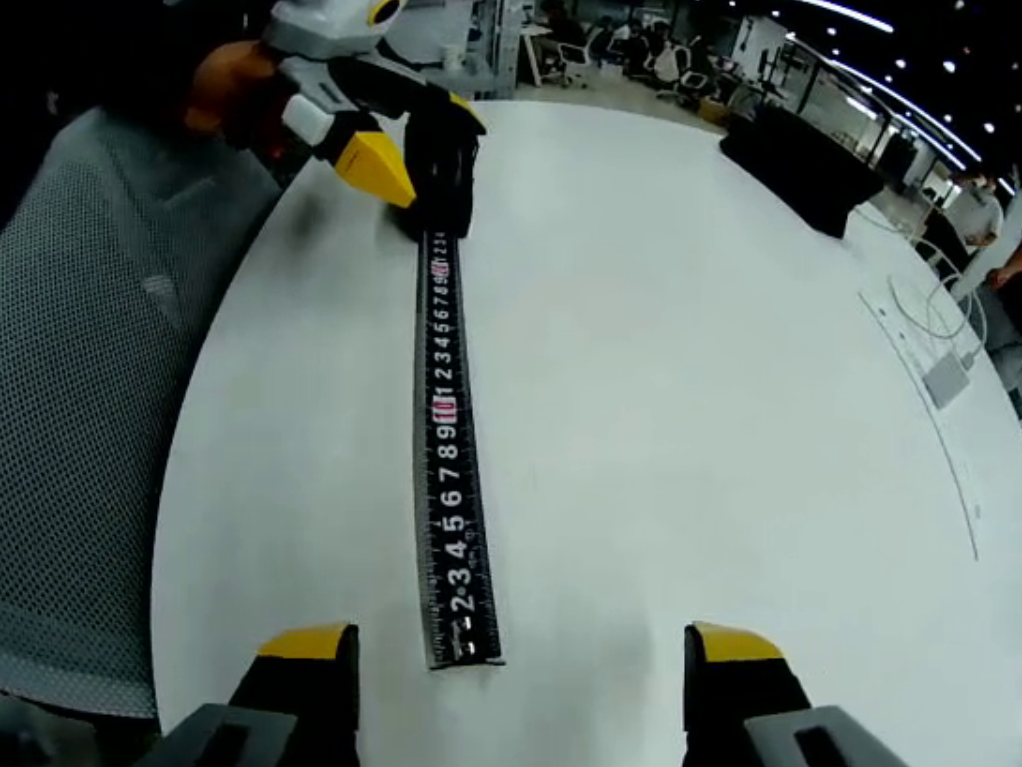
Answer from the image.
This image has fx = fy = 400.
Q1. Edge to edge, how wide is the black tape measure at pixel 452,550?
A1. 2.3 cm

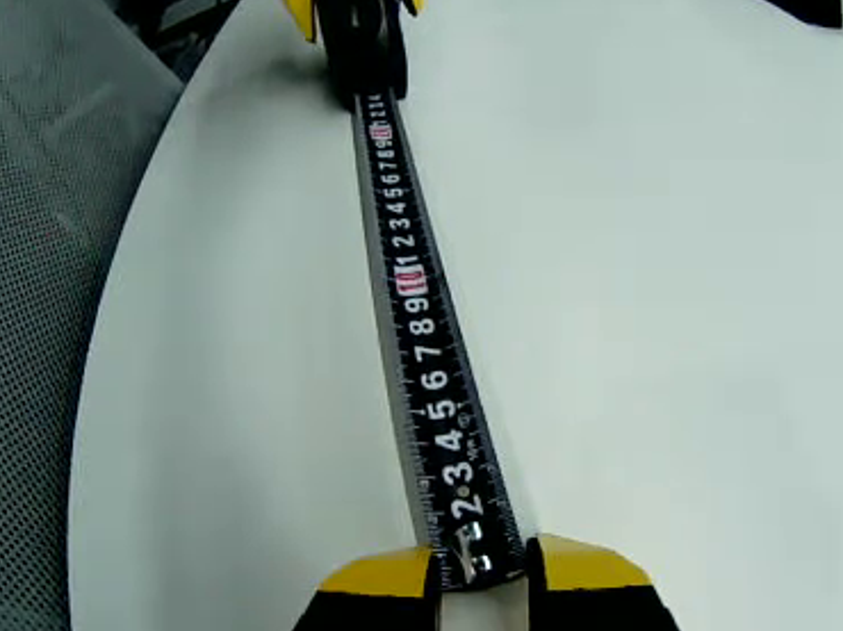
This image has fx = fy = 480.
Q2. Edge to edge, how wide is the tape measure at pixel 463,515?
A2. 2.6 cm

